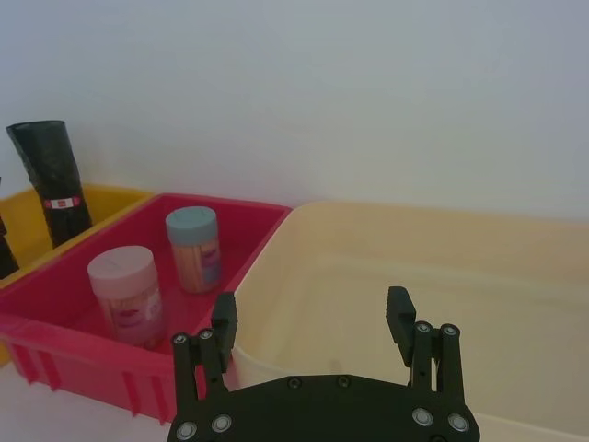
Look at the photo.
Input: How much distance separates the camera from the point at 207,416? Give it in mm. Answer in JSON.
Output: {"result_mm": 101}
Input: Which is closest to the camera between the point at 483,134 and the point at 170,145? Answer in JSON.
Output: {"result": "point at 483,134"}
Input: Need to know the nearer one: the point at 525,167 or the point at 171,143. Answer in JSON.
Output: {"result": "point at 525,167"}
Input: Guess how far the point at 487,195 is from the lens. Give it in mm. Answer in JSON.
Output: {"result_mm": 368}
Input: If I'm looking through this camera, how far away is the point at 557,138? Give it in mm. Answer in JSON.
Output: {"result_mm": 327}
